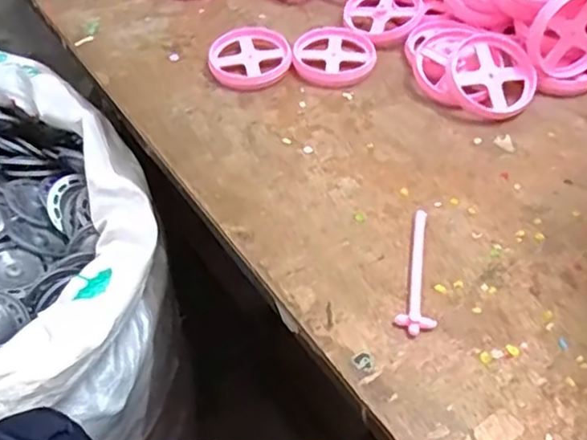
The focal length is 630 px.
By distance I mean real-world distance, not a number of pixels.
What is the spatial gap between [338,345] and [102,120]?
0.986 ft

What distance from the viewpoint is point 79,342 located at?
389 mm

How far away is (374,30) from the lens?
52.1 cm

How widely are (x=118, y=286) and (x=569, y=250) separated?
28.2 centimetres

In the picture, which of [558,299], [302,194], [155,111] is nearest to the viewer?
[558,299]

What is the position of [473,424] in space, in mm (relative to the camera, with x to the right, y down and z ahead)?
(87, 100, 314)

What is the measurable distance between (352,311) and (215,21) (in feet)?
1.05

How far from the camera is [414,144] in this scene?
44.8cm

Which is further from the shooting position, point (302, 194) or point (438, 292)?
point (302, 194)

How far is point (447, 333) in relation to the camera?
346 mm

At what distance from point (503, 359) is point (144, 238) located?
0.25 m

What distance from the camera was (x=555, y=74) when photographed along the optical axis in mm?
477

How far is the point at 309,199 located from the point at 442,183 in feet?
0.29

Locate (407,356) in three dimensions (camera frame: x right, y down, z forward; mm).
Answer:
(60, 72, 338)

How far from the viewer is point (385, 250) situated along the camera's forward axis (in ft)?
1.25

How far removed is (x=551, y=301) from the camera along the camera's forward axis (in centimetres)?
36.1

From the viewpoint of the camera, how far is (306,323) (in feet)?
1.15

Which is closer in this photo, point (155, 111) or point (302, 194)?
point (302, 194)

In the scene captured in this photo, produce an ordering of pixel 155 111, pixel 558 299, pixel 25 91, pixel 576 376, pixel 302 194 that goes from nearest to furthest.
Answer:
pixel 576 376
pixel 558 299
pixel 302 194
pixel 155 111
pixel 25 91

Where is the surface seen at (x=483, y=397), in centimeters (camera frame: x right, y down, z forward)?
(9.5, 8.9, 32.3)

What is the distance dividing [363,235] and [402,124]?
0.11 metres

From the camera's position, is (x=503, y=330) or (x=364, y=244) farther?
(x=364, y=244)

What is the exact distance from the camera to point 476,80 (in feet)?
1.51
